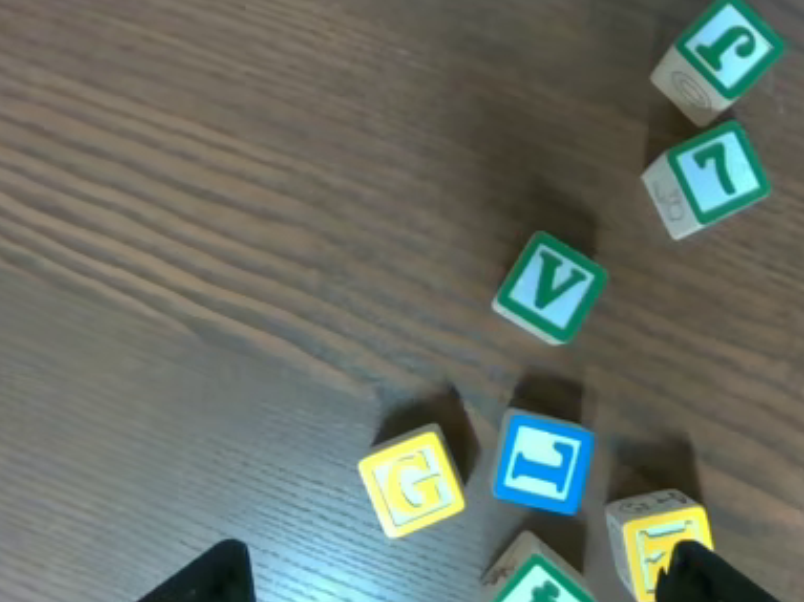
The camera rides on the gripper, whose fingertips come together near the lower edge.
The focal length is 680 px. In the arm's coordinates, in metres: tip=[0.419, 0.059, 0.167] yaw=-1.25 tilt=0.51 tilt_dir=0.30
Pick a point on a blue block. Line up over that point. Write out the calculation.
Blue block: at (542, 464)
Where the gripper would land: (442, 457)
Gap right in the picture: about 0.035 m
Gap up in the picture: about -0.001 m
Picture right, in the arm's axes = (cos(yaw), sin(yaw)) = (cos(-1.25), sin(-1.25)) = (0.315, -0.949)
Picture up, in the arm's axes = (-sin(yaw), cos(yaw)) = (0.949, 0.315)
Move = gap right * picture right + gap up * picture up = 0.035 * (0.315, -0.949) + (-0.001) * (0.949, 0.315) = (0.010, -0.034) m
Target = tip + move = (0.419, 0.059) + (0.010, -0.034) = (0.429, 0.025) m
Length of the move = sqrt(0.010^2 + (-0.034)^2) = 0.035 m
Lined up before the move (within 0.02 m)? 0.035 >= 0.02, so no
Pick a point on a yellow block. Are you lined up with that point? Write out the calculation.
Yellow block: at (408, 473)
Where the gripper would land: (442, 457)
Gap right in the picture: about -0.011 m
Gap up in the picture: about -0.006 m
Picture right, in the arm's axes = (cos(yaw), sin(yaw)) = (cos(-1.25), sin(-1.25)) = (0.315, -0.949)
Picture up, in the arm's axes = (-sin(yaw), cos(yaw)) = (0.949, 0.315)
Move = gap right * picture right + gap up * picture up = -0.011 * (0.315, -0.949) + (-0.006) * (0.949, 0.315) = (-0.009, 0.009) m
Target = tip + move = (0.419, 0.059) + (-0.009, 0.009) = (0.410, 0.068) m
Length of the move = sqrt((-0.009)^2 + 0.009^2) = 0.013 m
Lined up (within 0.02 m)? 0.013 < 0.02, so yes
